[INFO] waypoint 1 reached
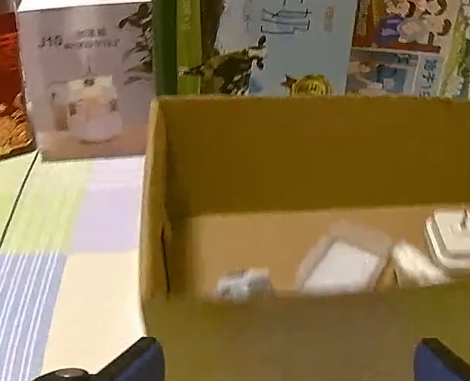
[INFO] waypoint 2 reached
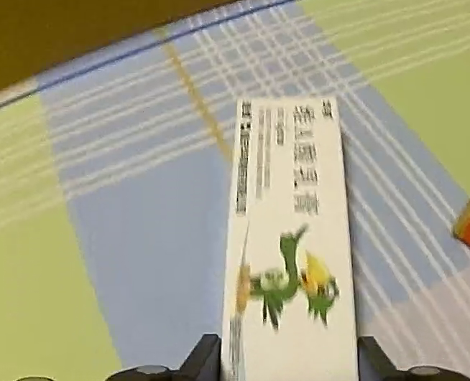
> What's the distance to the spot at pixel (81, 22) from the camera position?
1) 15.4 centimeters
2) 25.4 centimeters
2) 25.4 centimeters
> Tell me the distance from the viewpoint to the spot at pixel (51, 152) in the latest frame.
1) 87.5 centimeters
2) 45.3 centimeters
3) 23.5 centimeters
3) 23.5 centimeters
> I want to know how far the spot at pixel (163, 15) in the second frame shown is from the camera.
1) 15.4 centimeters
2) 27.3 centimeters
2) 27.3 centimeters
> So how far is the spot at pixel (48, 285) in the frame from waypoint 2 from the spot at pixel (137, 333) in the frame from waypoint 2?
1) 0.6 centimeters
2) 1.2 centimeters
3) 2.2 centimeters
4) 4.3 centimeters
4) 4.3 centimeters
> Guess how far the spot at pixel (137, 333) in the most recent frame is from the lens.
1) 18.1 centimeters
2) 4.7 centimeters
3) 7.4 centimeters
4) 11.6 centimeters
1) 18.1 centimeters
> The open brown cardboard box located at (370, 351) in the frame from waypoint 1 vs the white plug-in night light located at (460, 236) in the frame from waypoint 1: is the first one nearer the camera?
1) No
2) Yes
2) Yes
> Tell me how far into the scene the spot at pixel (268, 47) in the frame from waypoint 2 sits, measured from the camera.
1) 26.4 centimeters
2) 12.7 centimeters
1) 26.4 centimeters
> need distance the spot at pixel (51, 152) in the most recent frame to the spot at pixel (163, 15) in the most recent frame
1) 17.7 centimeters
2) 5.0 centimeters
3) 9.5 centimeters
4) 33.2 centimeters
3) 9.5 centimeters
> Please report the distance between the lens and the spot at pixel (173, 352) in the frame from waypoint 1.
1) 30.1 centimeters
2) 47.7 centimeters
1) 30.1 centimeters
